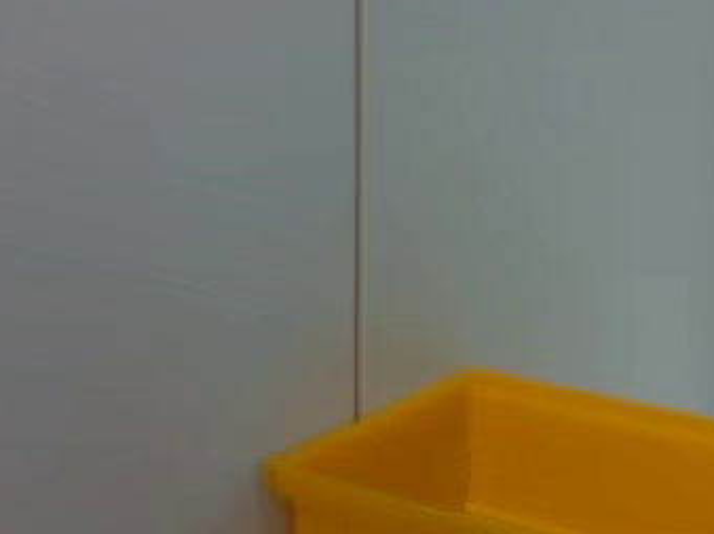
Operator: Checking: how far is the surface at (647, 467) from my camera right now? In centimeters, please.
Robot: About 50.8 centimeters.
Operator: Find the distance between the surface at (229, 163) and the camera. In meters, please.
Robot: About 0.422 meters.
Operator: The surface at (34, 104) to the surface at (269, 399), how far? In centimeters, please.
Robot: About 14.7 centimeters.
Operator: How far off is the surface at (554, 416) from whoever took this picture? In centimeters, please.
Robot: About 53.0 centimeters.
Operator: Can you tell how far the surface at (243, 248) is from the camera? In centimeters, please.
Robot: About 43.5 centimeters.
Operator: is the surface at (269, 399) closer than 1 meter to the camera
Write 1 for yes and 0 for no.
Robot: 1
